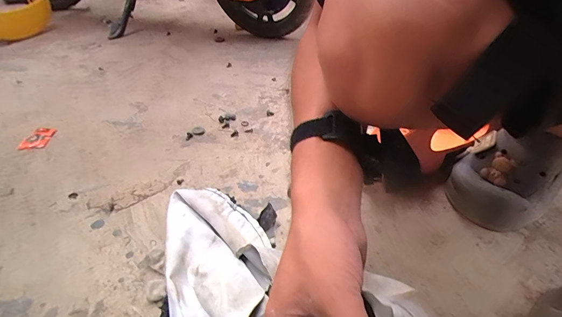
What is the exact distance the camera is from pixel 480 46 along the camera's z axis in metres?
0.20

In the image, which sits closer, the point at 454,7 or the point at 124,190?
the point at 454,7

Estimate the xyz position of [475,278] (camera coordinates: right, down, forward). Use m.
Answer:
(0.226, 0.140, 0.378)

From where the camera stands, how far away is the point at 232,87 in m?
0.83

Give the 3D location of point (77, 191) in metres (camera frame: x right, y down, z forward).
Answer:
(-0.317, 0.052, 0.508)

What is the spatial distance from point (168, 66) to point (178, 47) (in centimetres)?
14.9

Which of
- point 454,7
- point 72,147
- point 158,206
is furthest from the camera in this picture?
point 72,147

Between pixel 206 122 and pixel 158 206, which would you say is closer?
pixel 158 206

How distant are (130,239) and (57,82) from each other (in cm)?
66.6

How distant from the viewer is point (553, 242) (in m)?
0.41

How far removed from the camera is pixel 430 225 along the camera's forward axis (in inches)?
17.47

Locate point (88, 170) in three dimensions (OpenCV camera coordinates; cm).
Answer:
(-32.7, 2.0, 55.0)

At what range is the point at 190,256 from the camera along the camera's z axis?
370mm

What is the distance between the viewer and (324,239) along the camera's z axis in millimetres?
202

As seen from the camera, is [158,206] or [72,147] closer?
[158,206]

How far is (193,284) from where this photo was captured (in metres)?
0.35

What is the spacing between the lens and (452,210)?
45.9cm

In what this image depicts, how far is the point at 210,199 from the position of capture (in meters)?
0.44

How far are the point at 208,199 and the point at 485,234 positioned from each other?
369 millimetres

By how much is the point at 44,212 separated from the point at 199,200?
0.24 metres

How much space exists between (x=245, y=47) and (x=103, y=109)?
1.705ft

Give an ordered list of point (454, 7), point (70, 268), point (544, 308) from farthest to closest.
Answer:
point (70, 268) → point (544, 308) → point (454, 7)

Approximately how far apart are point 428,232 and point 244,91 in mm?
537
